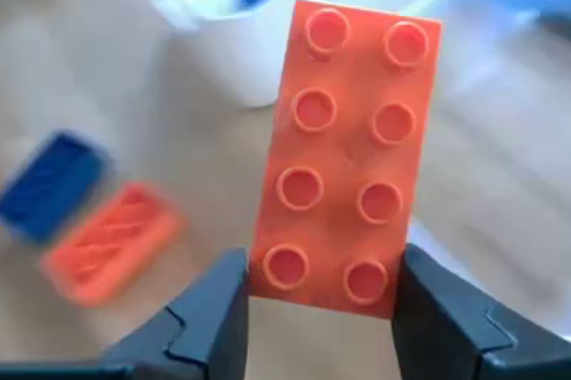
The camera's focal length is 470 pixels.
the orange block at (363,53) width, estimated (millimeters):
31
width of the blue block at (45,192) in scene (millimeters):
39
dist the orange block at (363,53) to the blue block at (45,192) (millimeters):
227
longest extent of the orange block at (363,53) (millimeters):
63
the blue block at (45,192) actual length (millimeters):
63
